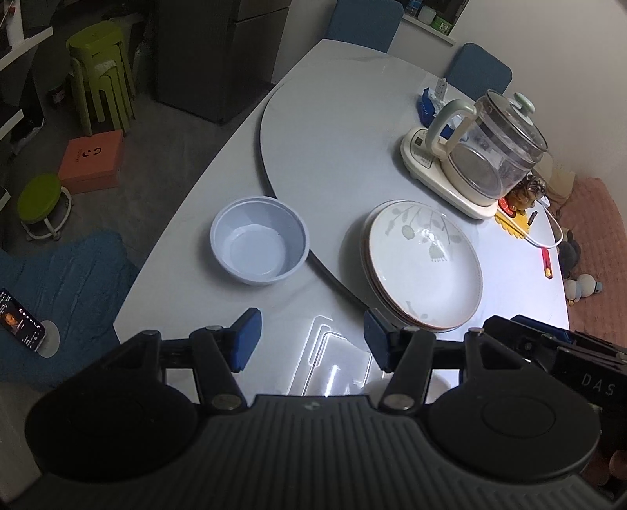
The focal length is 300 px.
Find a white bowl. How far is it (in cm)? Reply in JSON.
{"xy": [260, 239], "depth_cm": 40.0}
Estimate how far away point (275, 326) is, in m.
0.35
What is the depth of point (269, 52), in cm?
148.0
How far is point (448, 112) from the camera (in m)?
0.42
